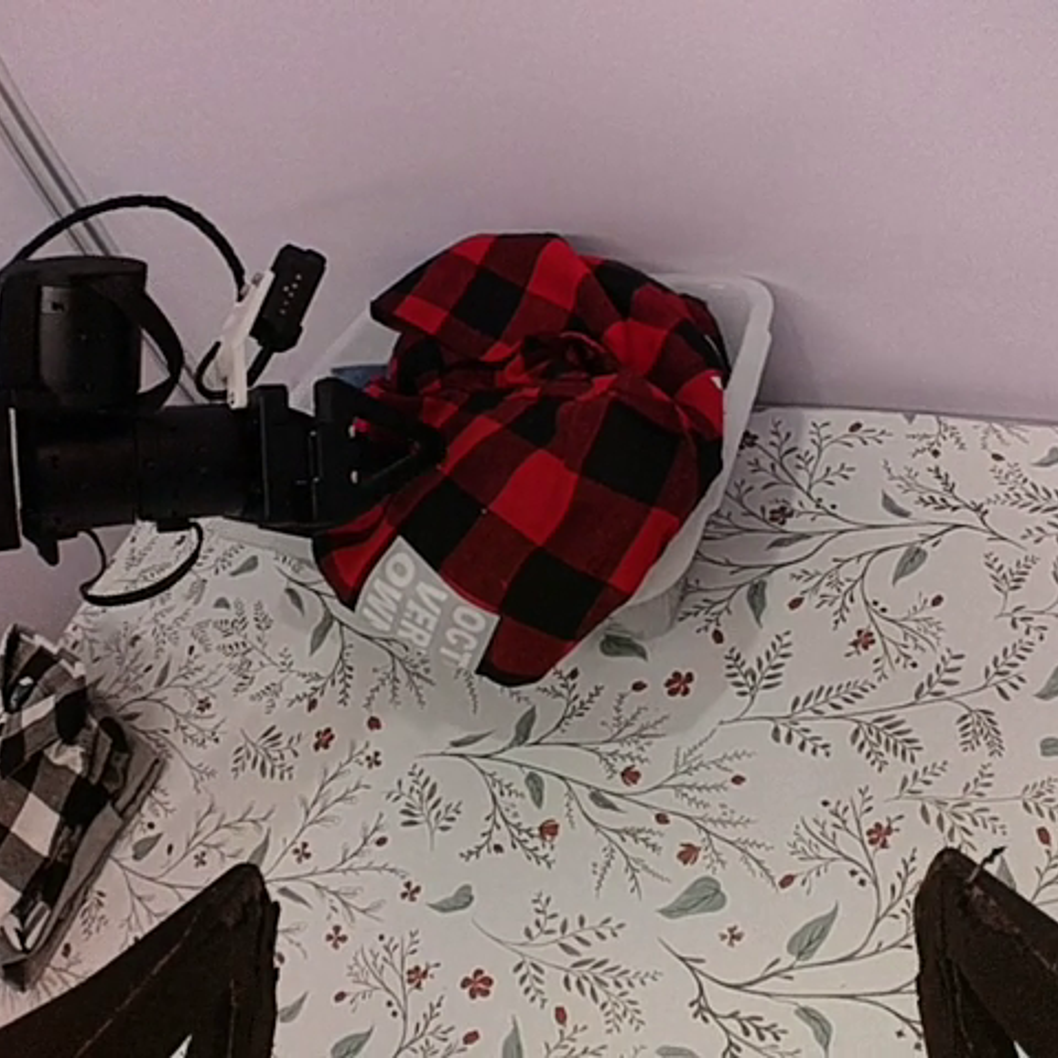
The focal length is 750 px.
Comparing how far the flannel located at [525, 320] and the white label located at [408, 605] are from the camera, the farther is the flannel.
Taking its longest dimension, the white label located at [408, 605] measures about 2.7 inches.
